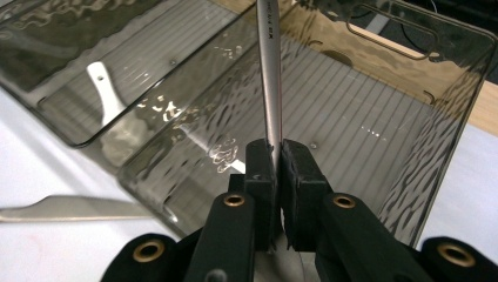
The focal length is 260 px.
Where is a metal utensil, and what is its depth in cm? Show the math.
Position in the image: (59, 208)
Edges: (76, 196), (76, 220)
Span in the image = 220 - 196 = 24 px
True span ≈ 2.0 cm
Distance = focal length × true span / span in the image = 260 × 2.0 / 24 = 21.7 cm
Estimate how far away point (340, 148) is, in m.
0.236
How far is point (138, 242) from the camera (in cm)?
5.9
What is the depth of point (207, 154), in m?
0.233
